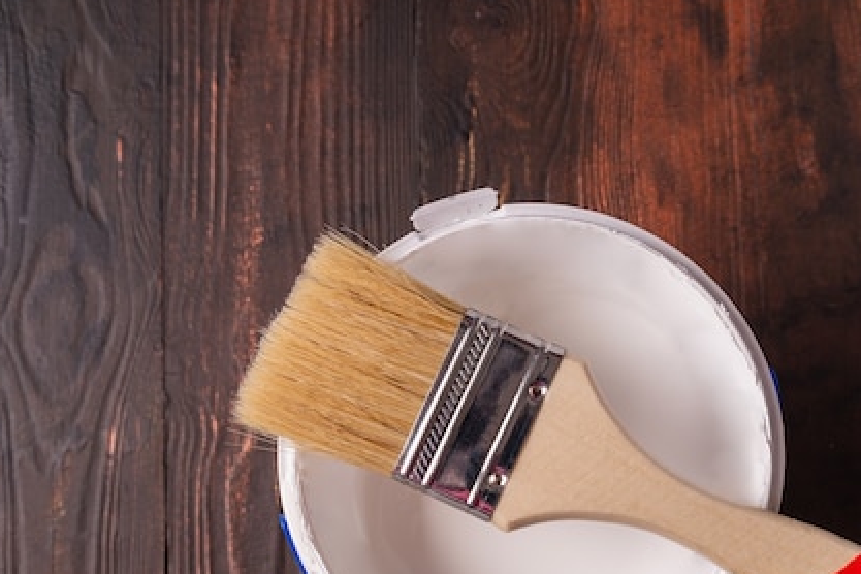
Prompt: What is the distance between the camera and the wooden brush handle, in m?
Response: 0.579

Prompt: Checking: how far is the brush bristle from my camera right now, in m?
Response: 0.608

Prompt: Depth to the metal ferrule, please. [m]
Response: 0.598

